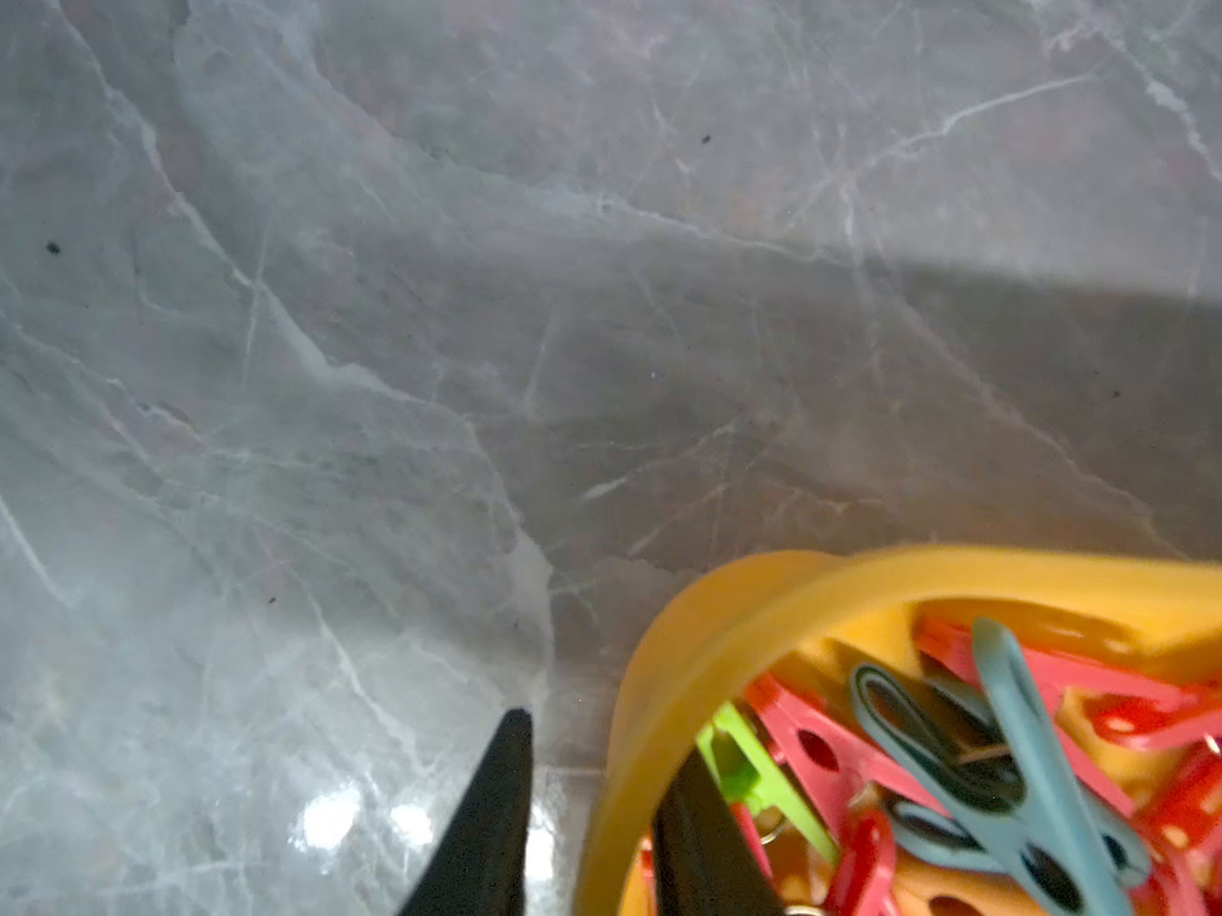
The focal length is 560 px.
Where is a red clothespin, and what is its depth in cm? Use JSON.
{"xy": [832, 761], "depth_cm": 11.1}
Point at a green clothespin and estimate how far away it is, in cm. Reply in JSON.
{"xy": [760, 786], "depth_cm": 11.1}
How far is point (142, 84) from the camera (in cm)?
13.4
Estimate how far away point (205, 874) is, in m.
0.129
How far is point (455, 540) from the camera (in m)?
0.134
